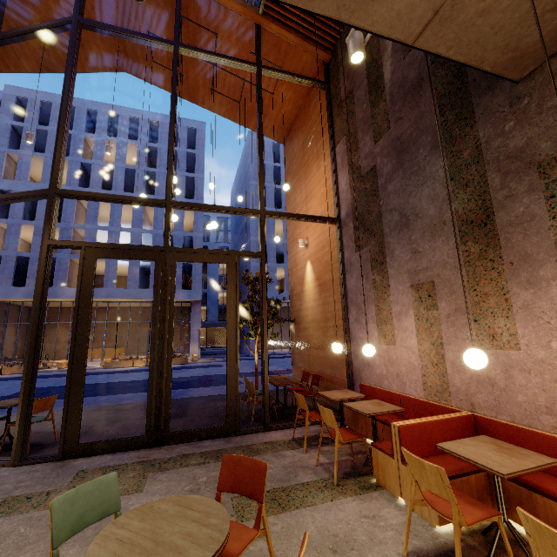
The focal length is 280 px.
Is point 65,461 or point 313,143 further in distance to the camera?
point 313,143

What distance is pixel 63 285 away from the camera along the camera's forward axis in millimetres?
25453

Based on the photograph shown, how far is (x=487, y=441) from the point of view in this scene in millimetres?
2736

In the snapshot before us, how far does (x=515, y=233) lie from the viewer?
3176mm

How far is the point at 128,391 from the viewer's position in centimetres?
1225

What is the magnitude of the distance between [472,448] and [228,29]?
10.7 meters

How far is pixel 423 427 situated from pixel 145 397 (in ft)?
35.0

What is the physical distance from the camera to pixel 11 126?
2688cm

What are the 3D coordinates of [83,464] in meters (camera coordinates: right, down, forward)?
(-3.00, 2.86, 4.28)

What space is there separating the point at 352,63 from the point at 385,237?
3.13 m

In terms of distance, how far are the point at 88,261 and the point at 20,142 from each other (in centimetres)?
3514

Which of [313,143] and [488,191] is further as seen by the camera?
[313,143]

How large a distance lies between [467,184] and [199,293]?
27.5 metres

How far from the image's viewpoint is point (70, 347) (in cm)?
477

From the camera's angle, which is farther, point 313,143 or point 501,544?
point 313,143

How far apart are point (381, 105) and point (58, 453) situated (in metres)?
8.44

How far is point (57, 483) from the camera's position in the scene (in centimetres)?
373

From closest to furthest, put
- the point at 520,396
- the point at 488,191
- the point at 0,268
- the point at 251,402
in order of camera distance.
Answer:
the point at 520,396, the point at 488,191, the point at 251,402, the point at 0,268

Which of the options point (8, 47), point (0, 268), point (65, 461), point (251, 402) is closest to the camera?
point (65, 461)

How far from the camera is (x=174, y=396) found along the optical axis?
35.7 ft

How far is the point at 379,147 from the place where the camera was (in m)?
5.58

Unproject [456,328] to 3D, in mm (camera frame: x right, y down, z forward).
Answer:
(2458, 691, 3846)

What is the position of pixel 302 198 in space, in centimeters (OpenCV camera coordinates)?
(81, -270, 943)
